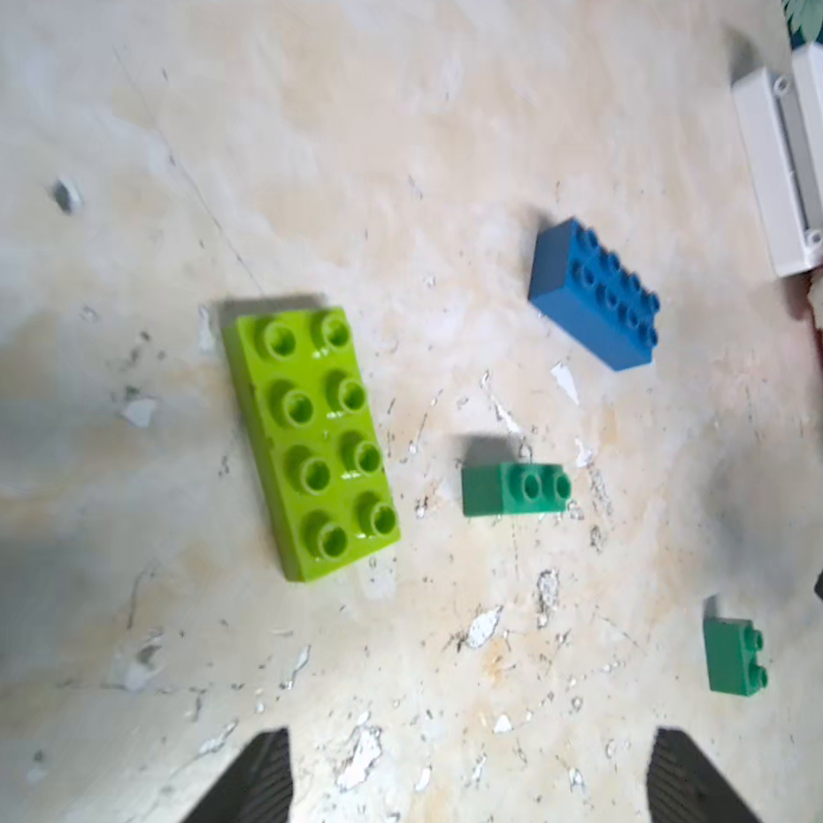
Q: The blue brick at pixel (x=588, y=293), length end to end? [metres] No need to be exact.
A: 0.07 m.
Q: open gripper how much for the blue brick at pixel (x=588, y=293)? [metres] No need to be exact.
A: 0.03 m.
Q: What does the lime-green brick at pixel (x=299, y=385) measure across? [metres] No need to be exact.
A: 0.03 m.
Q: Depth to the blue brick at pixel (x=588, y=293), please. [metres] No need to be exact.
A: 0.24 m.
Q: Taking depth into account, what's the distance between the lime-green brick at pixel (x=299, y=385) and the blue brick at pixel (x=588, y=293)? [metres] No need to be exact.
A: 0.13 m.
